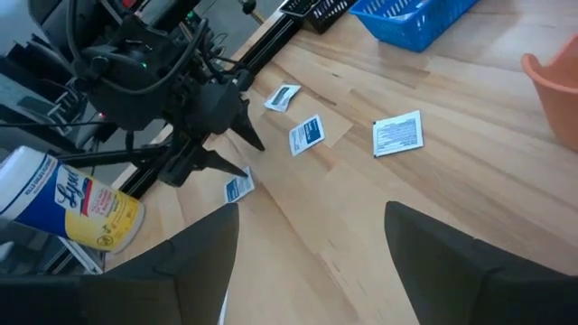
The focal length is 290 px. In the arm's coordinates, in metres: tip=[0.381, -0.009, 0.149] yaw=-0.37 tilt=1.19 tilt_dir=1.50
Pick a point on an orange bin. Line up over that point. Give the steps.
Orange bin: pixel (563, 75)
Where the gripper would land: (434, 313)
Gap right in the image: about 0.139 m
Gap up in the image: about 0.125 m
Image right, in the arm's axes = (cos(yaw), sin(yaw)) = (cos(-0.37), sin(-0.37)) = (0.932, -0.362)
Image up, in the arm's axes = (-sin(yaw), cos(yaw)) = (0.362, 0.932)
Move = gap right * image right + gap up * image up = 0.139 * (0.932, -0.362) + 0.125 * (0.362, 0.932) = (0.175, 0.066) m
Target = tip + move = (0.381, -0.009) + (0.175, 0.066) = (0.556, 0.057) m
Length of the move = sqrt(0.175^2 + 0.066^2) = 0.187 m
Lined up to begin with (within 0.02 m)? 0.187 >= 0.02, so no
